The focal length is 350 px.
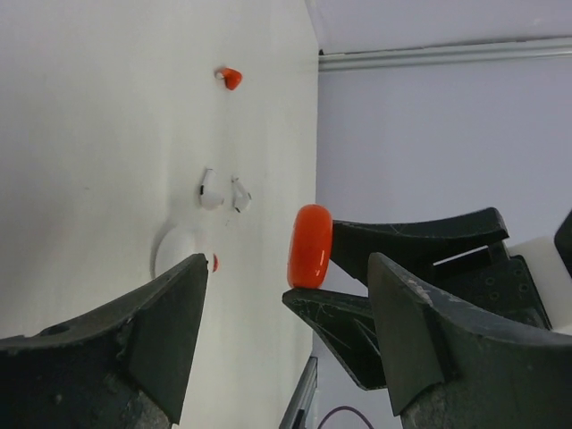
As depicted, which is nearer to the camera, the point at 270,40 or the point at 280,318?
the point at 270,40

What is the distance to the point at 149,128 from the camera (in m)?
0.195

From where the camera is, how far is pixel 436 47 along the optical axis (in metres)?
0.783

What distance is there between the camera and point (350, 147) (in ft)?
2.776

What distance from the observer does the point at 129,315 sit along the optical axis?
8.2cm

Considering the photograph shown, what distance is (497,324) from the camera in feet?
0.250

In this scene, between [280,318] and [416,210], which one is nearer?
[280,318]

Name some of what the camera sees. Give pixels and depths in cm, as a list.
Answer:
- white round disc (179, 250): 22.1 cm

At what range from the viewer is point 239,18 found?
0.323 m

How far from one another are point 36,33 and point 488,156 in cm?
84.3

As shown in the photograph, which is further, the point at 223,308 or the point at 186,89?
the point at 223,308

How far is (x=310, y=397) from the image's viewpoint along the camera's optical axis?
30.26 inches

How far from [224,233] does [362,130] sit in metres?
0.623

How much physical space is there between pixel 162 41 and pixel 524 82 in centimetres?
82.7

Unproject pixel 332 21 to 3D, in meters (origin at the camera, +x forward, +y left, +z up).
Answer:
(0.704, -0.082, 0.390)

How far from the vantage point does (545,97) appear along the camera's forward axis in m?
0.747

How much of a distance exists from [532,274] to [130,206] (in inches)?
8.74

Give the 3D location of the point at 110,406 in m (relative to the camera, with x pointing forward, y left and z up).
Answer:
(0.067, 0.035, -0.037)
